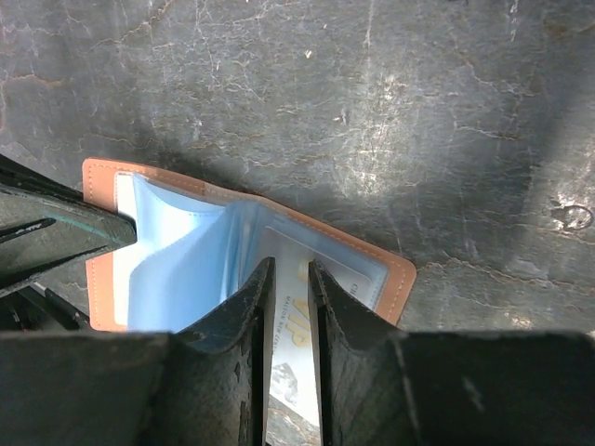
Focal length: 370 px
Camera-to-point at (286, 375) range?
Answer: Somewhere near 18.1 cm.
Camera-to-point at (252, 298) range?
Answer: Somewhere near 10.2 cm.
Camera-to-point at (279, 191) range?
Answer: Somewhere near 16.0 cm.
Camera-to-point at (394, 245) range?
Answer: Somewhere near 14.0 cm.
